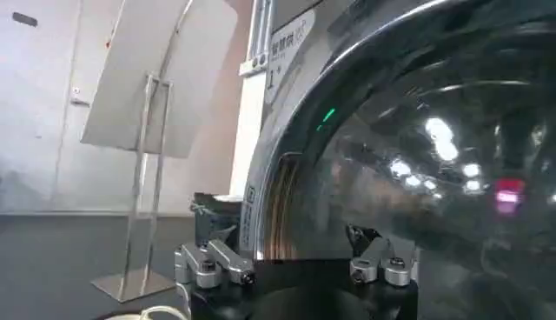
Measured point to point, the surface at (x=162, y=280) and the surface at (x=23, y=114) are 2.38 metres apart.
Weighing the surface at (x=212, y=22) against the surface at (x=272, y=236) for camera distance, the nearer is the surface at (x=272, y=236).
From where the picture was taken, the surface at (x=88, y=138) is about 1.23 metres away.
The surface at (x=162, y=280) appears at a camera distance of 1.46 metres.
Measured point to point, the surface at (x=17, y=99) and the surface at (x=283, y=234) are 3.35 metres apart.
Given the surface at (x=23, y=114) and the surface at (x=283, y=234), the farther one from the lens is the surface at (x=23, y=114).
From the look of it, the surface at (x=17, y=99) is 2.59 metres from the camera.
The vector from the surface at (x=272, y=236) to the surface at (x=88, y=138) has a length of 1.21 metres.
